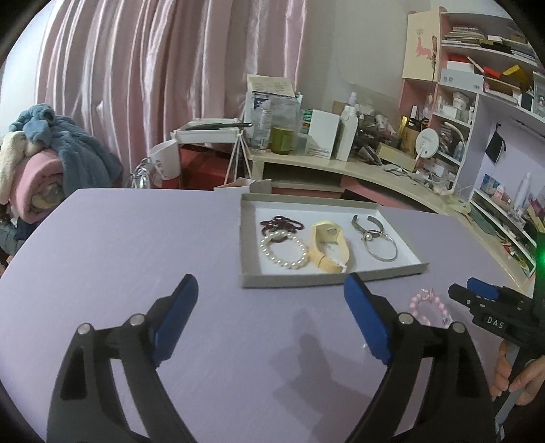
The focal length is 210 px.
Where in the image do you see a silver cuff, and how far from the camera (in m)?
(366, 222), 0.390 m

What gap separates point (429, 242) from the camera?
36.7 cm

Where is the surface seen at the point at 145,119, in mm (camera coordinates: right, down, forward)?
(-600, -487, 773)

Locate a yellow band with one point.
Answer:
(328, 245)

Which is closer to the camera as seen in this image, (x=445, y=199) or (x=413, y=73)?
(x=445, y=199)

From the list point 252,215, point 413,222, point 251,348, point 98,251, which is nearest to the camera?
point 251,348

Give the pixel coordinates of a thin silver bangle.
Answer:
[382, 247]

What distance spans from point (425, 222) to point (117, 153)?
133.7cm

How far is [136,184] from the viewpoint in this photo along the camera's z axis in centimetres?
68.4

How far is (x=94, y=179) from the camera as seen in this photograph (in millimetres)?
673

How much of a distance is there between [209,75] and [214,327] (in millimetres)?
965

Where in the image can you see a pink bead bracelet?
(430,308)

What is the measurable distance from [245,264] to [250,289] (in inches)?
1.39

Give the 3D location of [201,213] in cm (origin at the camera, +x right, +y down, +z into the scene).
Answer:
(-12.2, -1.6, 34.7)

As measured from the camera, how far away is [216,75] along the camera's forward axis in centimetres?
75.2

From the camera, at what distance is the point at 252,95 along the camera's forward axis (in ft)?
2.275

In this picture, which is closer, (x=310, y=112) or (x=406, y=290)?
(x=406, y=290)

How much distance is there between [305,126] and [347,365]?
792 mm

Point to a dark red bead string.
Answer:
(281, 223)

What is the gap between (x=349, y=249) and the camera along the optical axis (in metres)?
0.314

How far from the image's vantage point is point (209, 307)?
20.4cm

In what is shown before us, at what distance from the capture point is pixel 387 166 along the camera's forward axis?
0.877 meters

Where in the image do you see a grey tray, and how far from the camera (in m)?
(327, 280), 0.239 m
